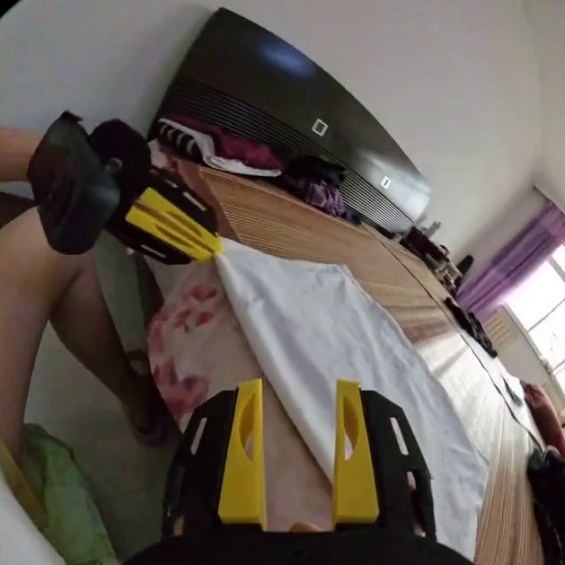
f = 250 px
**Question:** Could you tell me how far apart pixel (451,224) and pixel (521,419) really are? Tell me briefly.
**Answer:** ~3.33 m

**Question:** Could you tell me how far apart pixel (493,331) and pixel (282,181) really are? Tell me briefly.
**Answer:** ~5.22 m

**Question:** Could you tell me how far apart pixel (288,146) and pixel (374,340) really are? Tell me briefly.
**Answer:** ~1.51 m

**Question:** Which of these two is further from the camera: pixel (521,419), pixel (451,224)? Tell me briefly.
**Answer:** Pixel (451,224) is further away.

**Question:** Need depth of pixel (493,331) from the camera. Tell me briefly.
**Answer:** 4.04 m, roughly.

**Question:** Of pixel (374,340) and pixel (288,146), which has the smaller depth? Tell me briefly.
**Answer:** That's pixel (374,340).

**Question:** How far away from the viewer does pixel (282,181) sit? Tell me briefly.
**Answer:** Close to 1.37 m.

